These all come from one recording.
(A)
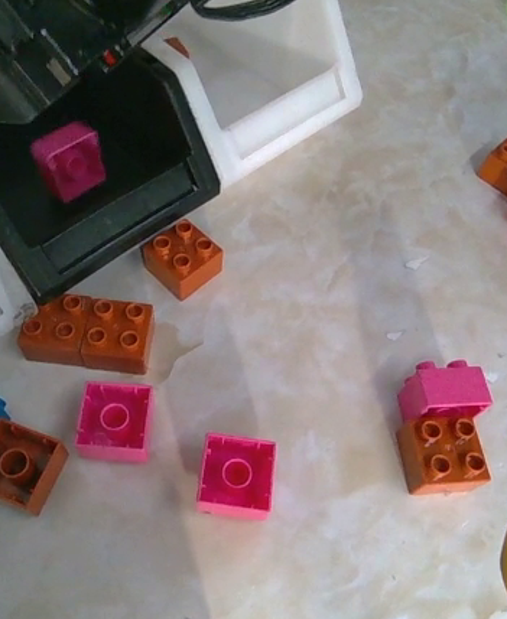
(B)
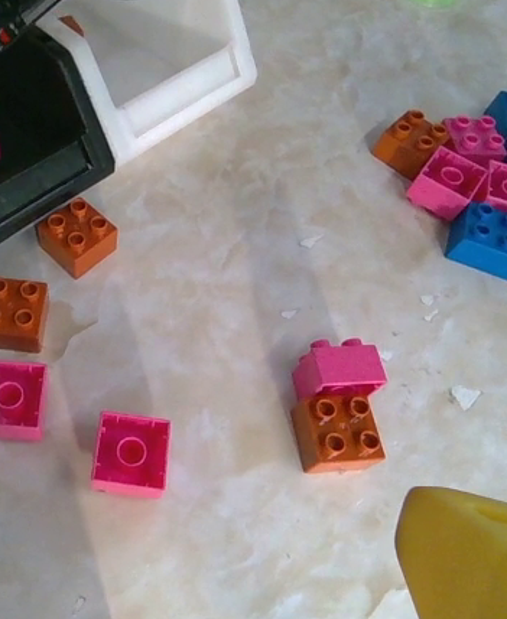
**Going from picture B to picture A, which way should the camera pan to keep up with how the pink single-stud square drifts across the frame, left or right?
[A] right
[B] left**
[A] right

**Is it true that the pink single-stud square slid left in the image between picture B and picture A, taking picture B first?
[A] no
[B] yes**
[A] no

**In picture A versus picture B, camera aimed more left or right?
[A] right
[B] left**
[B] left

